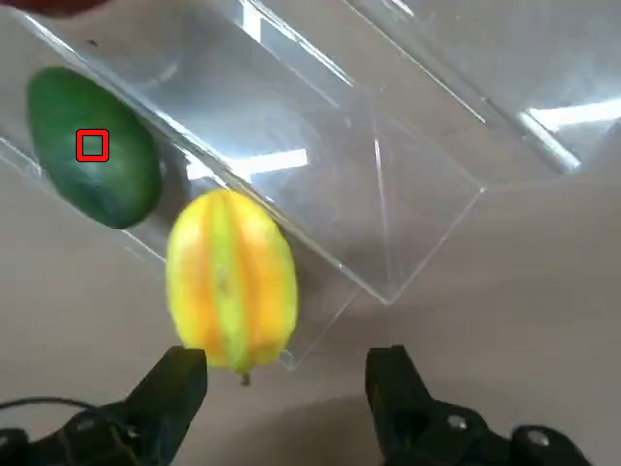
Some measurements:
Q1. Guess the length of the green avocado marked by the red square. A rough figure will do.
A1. around 9 centimetres

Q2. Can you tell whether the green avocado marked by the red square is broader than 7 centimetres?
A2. Nope.

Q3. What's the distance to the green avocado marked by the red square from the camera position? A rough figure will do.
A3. It's 19 centimetres away.

